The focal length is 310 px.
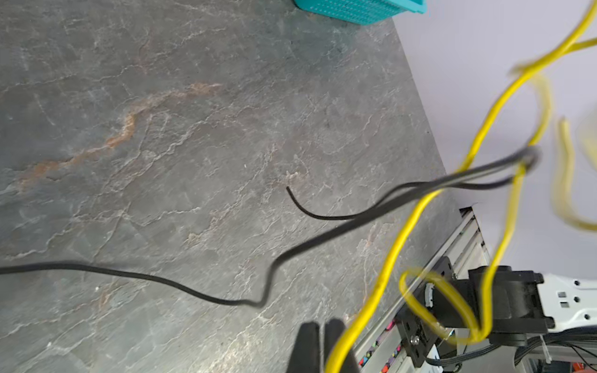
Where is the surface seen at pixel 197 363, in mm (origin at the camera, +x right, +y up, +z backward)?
(-75, -123, -253)

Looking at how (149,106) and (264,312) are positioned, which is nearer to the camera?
(149,106)

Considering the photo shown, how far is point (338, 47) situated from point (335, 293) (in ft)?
1.127

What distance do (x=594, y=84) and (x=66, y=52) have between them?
0.772 metres

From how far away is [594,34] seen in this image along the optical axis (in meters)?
0.514

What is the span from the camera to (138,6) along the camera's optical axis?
27.8 centimetres

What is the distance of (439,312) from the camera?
465 millimetres

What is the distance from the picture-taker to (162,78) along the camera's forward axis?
280mm

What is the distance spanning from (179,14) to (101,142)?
0.478 feet

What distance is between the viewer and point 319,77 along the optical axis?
1.434 feet

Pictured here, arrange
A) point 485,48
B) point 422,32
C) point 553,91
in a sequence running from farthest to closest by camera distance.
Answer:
1. point 422,32
2. point 485,48
3. point 553,91

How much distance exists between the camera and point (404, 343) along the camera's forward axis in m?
0.431

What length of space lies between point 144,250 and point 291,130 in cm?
19.9

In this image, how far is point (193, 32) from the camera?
311 millimetres

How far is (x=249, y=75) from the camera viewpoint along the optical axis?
0.349m

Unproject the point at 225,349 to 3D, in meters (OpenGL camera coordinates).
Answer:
(-0.058, -0.122, -0.270)

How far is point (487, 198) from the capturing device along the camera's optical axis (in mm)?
704

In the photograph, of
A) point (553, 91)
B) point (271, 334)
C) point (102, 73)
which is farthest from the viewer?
point (553, 91)

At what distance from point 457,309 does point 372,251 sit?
0.487 ft

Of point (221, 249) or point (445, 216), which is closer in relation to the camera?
point (221, 249)

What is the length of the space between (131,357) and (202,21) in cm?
28.2

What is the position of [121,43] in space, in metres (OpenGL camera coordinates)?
(-0.146, 0.111, -0.263)
